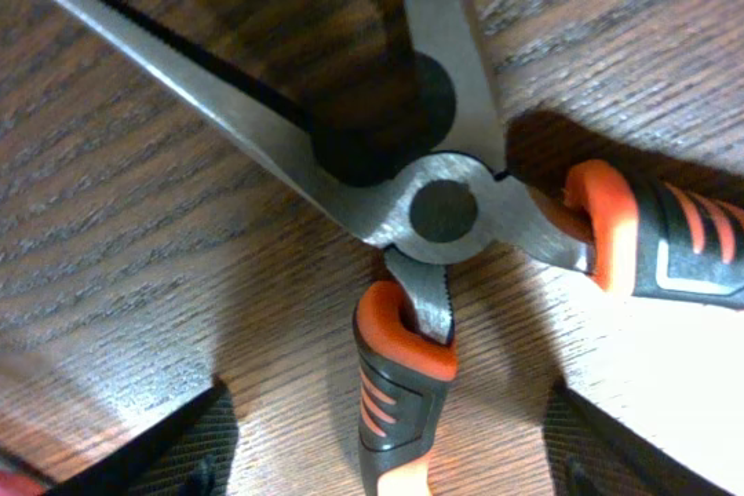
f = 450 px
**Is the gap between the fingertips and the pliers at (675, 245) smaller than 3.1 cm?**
No.

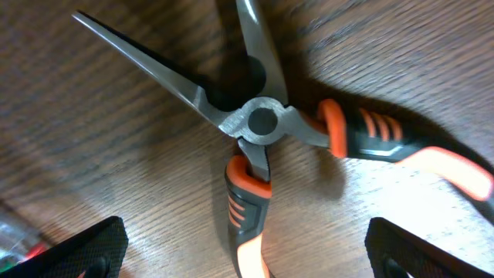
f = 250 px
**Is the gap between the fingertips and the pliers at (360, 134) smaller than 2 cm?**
No.

